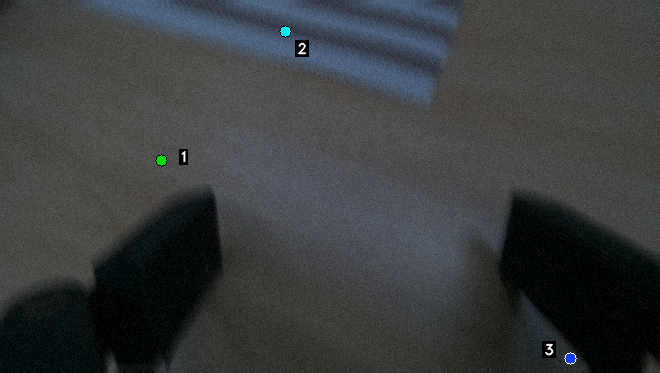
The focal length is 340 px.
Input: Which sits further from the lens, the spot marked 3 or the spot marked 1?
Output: the spot marked 1
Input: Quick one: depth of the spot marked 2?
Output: 15 centimeters
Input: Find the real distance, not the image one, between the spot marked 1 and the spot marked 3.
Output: 14 centimeters
